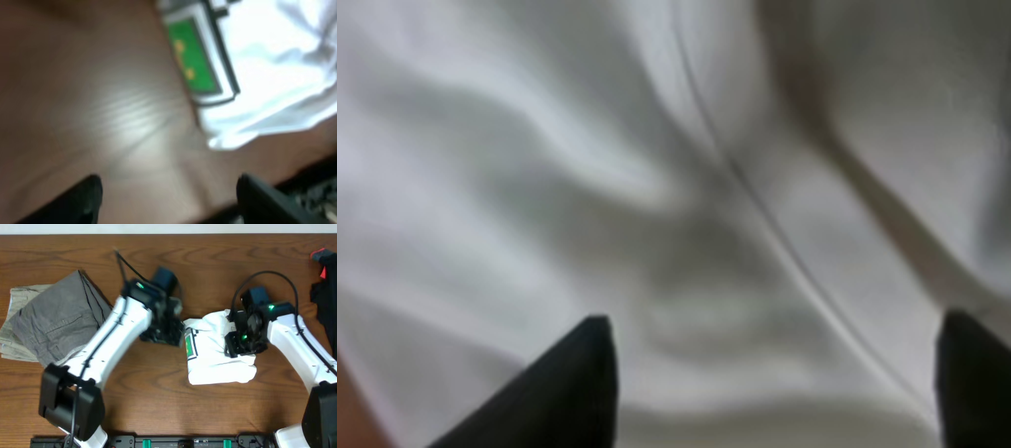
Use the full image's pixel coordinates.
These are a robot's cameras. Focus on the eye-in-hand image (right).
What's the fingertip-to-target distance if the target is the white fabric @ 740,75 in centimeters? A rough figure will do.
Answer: 7
